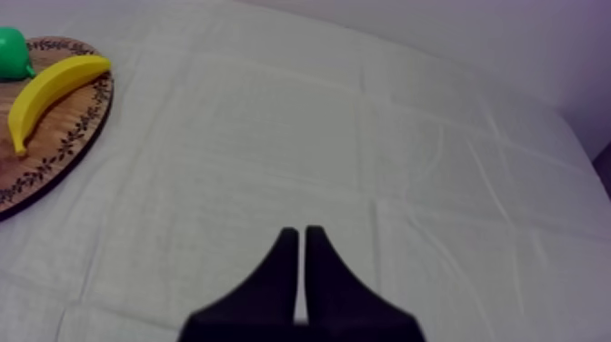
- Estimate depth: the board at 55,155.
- 28.1 cm
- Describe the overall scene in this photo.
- A surface covered with a pale, creased cloth fills most of the view. At the left edge, a round wooden board with a dark leafy border holds a yellow banana and part of a green object. Two dark gripper fingers reach in from the bottom.
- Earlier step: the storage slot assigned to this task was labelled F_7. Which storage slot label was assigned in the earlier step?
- Slot F_7
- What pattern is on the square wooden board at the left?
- The wooden board is round, not square, and it has a dark leafy pattern around its border.
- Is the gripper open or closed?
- The gripper looks nearly closed, with just a narrow gap between its fingertips.
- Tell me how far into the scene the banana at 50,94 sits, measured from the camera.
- 30.7 cm
